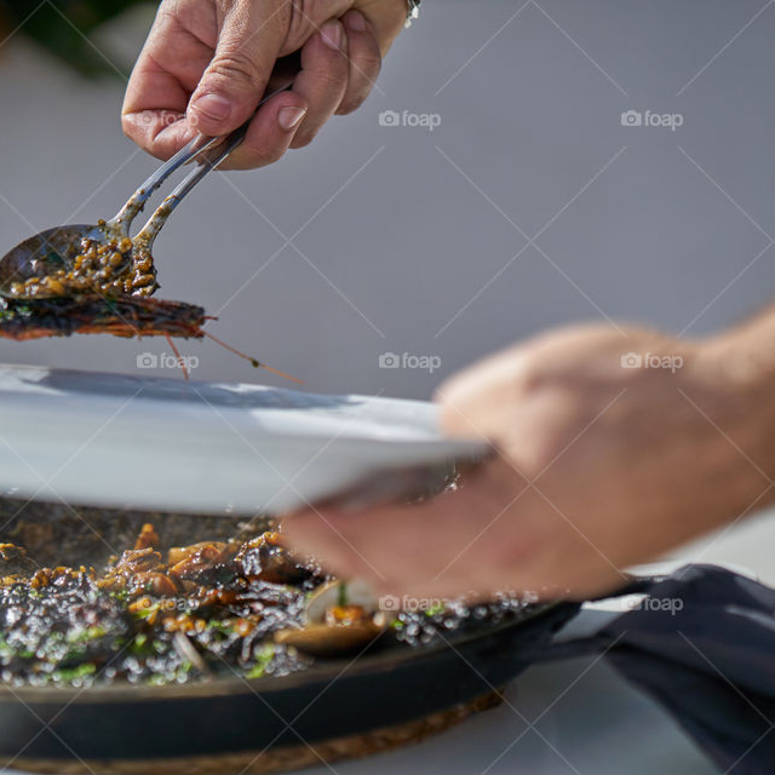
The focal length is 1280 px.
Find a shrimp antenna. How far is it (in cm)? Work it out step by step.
Location: (253, 360)
Edges: (201, 332), (303, 384)
Apparent size = √((303 − 201)² + (384 − 332)²) = 114 px
Physical size ≈ 5.5 cm
Distance = focal length × physical size / apparent size = 1280 × 5.5 / 114 = 61.8 cm
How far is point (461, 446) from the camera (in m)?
0.480
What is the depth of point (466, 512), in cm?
47.5
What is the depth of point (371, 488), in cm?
49.1
